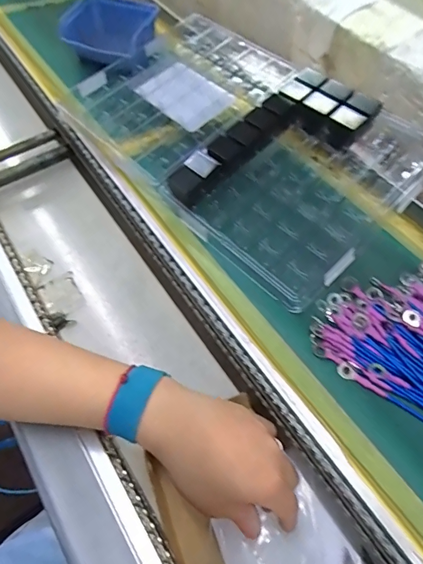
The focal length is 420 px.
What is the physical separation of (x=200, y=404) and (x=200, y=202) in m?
0.19

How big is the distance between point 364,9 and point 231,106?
18.9cm

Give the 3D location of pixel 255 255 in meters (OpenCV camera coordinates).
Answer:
(0.038, -0.023, 0.358)

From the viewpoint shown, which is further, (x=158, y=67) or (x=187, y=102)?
(x=158, y=67)

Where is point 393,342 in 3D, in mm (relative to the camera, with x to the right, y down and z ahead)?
(138, 46, 317)

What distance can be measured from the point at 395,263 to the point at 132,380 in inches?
9.55

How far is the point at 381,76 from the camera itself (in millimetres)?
453

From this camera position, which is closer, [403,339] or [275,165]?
[403,339]

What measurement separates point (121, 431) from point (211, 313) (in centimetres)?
13.1

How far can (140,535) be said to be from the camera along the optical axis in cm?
26.5

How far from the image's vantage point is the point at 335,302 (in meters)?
0.34

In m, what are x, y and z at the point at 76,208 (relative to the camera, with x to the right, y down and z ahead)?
(-0.183, -0.100, 0.566)

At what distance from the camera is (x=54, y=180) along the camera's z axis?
63.3 cm

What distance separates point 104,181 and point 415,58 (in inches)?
13.61

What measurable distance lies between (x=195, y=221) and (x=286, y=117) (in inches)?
5.55

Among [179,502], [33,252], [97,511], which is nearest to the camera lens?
[97,511]

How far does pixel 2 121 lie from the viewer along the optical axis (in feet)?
4.49

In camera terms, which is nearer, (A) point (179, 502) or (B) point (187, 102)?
(A) point (179, 502)

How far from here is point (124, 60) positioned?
49.3cm

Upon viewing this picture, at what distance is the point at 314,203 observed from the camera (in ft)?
1.27

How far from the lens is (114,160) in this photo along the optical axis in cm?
43.7

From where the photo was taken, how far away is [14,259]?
0.40 metres

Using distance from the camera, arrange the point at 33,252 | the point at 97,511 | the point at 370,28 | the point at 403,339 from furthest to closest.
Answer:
the point at 33,252 > the point at 370,28 > the point at 403,339 > the point at 97,511
